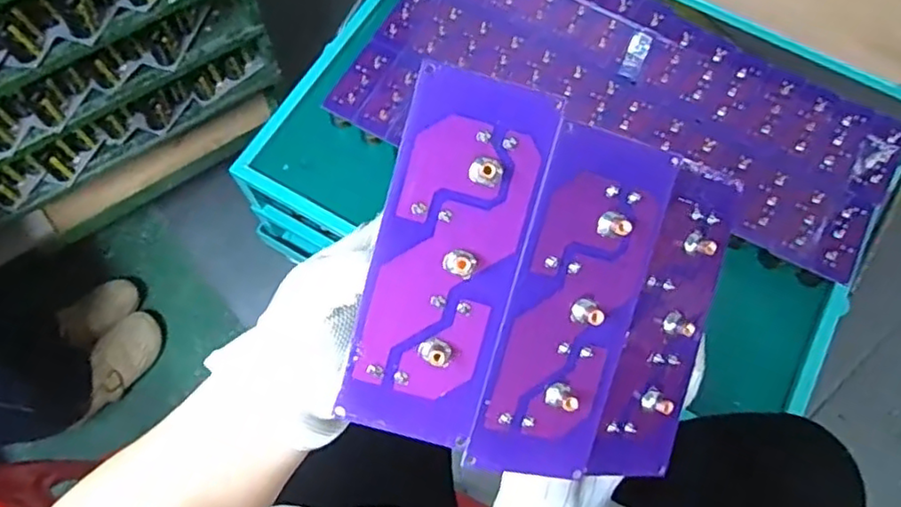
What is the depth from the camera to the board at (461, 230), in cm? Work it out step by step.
Opposite edges: (493, 78), (400, 435)
Physical size across the view ≈ 13.9 cm
Size in pixels = √((493 − 400)² + (435 − 78)²) = 369 px
Focal length ≈ 640 px
Depth = focal length × physical size / size in pixels = 640 × 13.9 / 369 = 24.1 cm
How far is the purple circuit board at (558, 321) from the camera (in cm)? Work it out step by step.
Opposite edges: (623, 138), (520, 471)
Physical size across the view ≈ 13.5 cm
Size in pixels = √((623 − 520)² + (471 − 138)²) = 349 px
Depth = focal length × physical size / size in pixels = 640 × 13.5 / 349 = 24.8 cm
